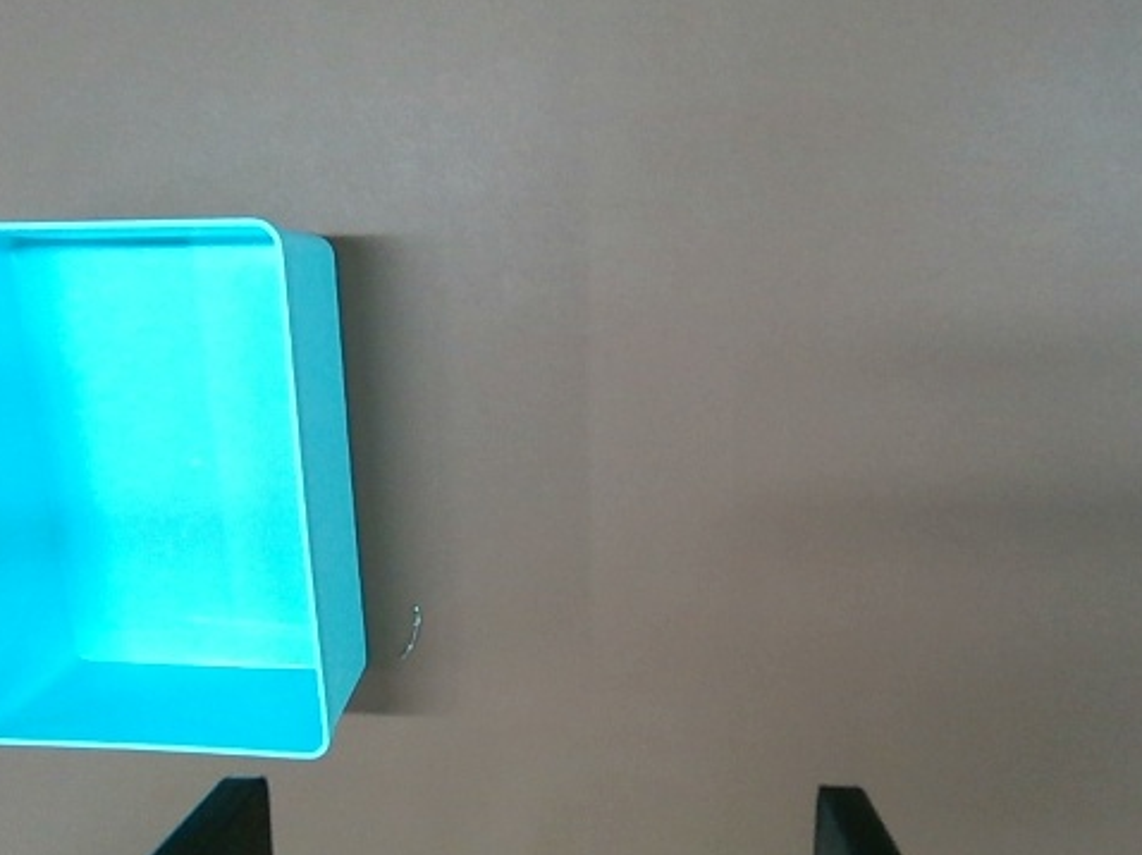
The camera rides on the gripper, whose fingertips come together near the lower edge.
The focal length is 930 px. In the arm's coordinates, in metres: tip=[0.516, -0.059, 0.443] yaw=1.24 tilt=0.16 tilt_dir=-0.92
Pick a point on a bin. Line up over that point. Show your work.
Bin: pixel (321, 481)
Spot straight below the gripper: (647, 433)
Error right in the picture: about -0.195 m
Error up in the picture: about -0.018 m
Picture right, in the arm's axes = (cos(yaw), sin(yaw)) = (cos(1.24), sin(1.24)) = (0.325, 0.946)
Picture up, in the arm's axes = (-sin(yaw), cos(yaw)) = (-0.946, 0.325)
Move = error right * picture right + error up * picture up = -0.195 * (0.325, 0.946) + (-0.018) * (-0.946, 0.325) = (-0.046, -0.190) m
Goal = tip + move = (0.516, -0.059) + (-0.046, -0.190) = (0.470, -0.249) m
Length of the move = sqrt((-0.046)^2 + (-0.190)^2) = 0.195 m
Lined up before moving (within 0.02 m)? 0.195 >= 0.02, so no
